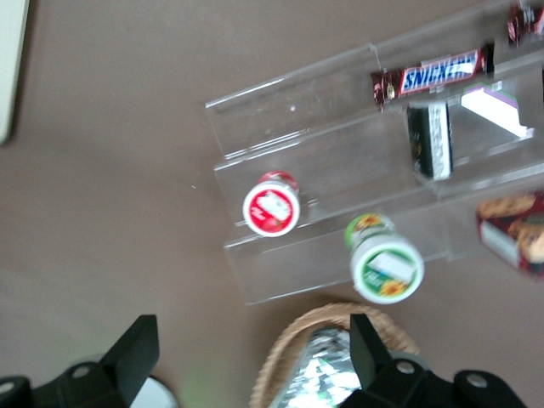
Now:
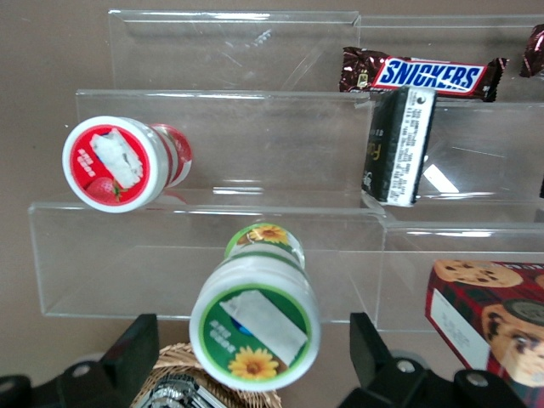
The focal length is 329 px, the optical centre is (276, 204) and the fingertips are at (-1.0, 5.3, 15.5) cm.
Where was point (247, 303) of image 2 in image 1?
[381, 259]
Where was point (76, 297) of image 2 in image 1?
[262, 289]
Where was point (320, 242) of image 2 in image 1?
[399, 215]
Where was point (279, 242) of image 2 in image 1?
[378, 223]
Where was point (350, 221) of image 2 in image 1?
[414, 197]
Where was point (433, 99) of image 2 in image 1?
[445, 107]
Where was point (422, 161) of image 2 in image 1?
[449, 146]
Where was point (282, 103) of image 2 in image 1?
[344, 132]
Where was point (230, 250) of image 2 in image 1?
[351, 237]
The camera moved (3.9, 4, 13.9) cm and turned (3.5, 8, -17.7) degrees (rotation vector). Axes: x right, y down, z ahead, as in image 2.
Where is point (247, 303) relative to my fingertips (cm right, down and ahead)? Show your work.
Same point in image 1: (381, 259)
Lens distortion: small
With the camera's turn undone = (381, 259) rotated by (-3.5, -8, 17.7) degrees = (310, 300)
Disparity in x = 310 − 247 = 63 px
Pixels from centre = 310 − 276 = 34 px
Depth = (focal length × move right − pixels from centre × move ahead) ÷ disparity = (329 × 3.9 − 34 × 13.9) ÷ 63 = (1283.1 − 472.6) ÷ 63 = 810.5 ÷ 63 = 12.9 cm
Right of the camera = (x − centre x) × depth ÷ focal length = (247 − 276) × 12.9 ÷ 329 = -1.1 cm
Down from the camera = (y − centre y) × depth ÷ focal length = (303 − 204) × 12.9 ÷ 329 = 3.9 cm
Offset = (right, down, depth) − fingertips = (-1.1, 3.9, 12.9) − (-1.0, 5.3, 15.5) = (-0.1, -1.4, -2.6) cm
Would the fingertips close on that exact spot? maybe
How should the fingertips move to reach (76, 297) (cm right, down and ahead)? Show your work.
Same point in image 1: (262, 289)
Lens distortion: small
With the camera's turn undone = (262, 289) rotated by (-3.5, -8, 17.7) degrees = (186, 297)
Disparity in x = 186 − 76 = 110 px
Pixels from centre = 186 − 276 = -90 px
Depth = (focal length × move right − pixels from centre × move ahead) ÷ disparity = (329 × 3.9 − (-90) × 13.9) ÷ 110 = (1283.1 − (-1251)) ÷ 110 = 2534.1 ÷ 110 = 23.0 cm
Right of the camera ≈ -14.1 cm
Down from the camera ≈ 6.6 cm
Offset = (right, down, depth) − fingertips = (-14.1, 6.6, 23.0) − (-1.0, 5.3, 15.5) = (-13.1, 1.3, 7.5) cm
Would the fingertips close on that exact spot? no
